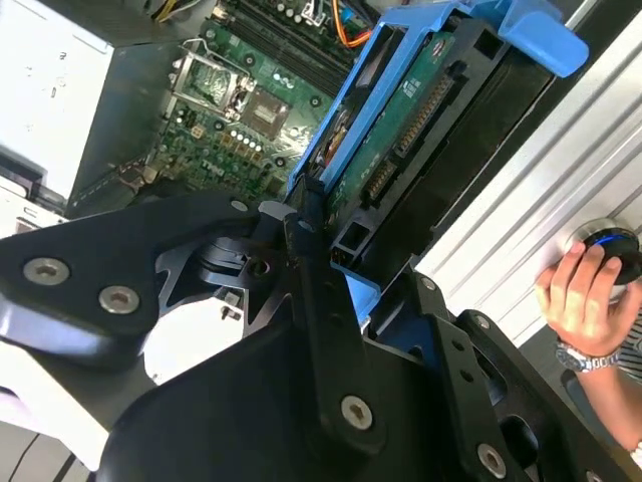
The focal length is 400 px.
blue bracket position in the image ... (377, 98)
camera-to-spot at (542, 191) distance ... 446 millimeters
